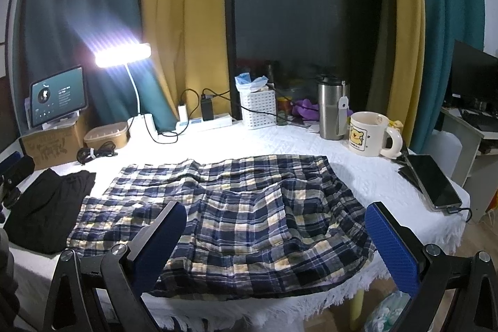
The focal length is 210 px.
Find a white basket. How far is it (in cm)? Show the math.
Position in the image: (261, 101)
Opposite edges: (257, 92), (260, 127)
Apparent size = √((260 − 257)² + (127 − 92)²) = 35 px
True size ≈ 11.0 cm
Depth = focal length × true size ÷ apparent size = 210 × 11.0 ÷ 35 = 66.0 cm
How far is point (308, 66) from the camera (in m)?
0.77
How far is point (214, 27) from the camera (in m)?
0.56
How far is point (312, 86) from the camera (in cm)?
80.1
